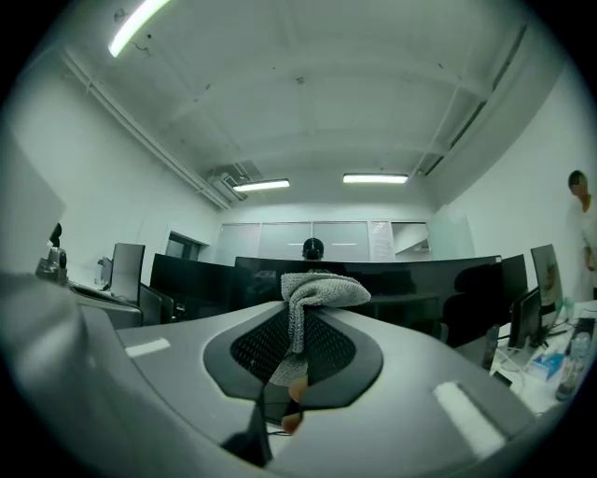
Query: Estimate the distance that separates the spot at <187, 220> and the spot at <299, 144>. Use metres.
Result: 2.86
Query: Tell me the distance between the camera and the spot at <391, 176>. Use metres.
Result: 2.06
Query: Camera-wise, the spot at <340, 105> or the spot at <199, 188>, which is closer?
Result: spot at <340, 105>
Query: Is the spot at <299, 144> at less than 5.6 m from the camera? Write 1 for yes and 0 for no.
Result: 1
Query: What's the z-distance of the spot at <208, 253> from the camera, in metres?
Result: 3.25
Query: How far is it from the spot at <208, 253> over to the spot at <391, 176>, in metres?
Result: 4.34
Query: How far into the scene is the spot at <302, 197>, counting from the camera, in metres?
Result: 3.21
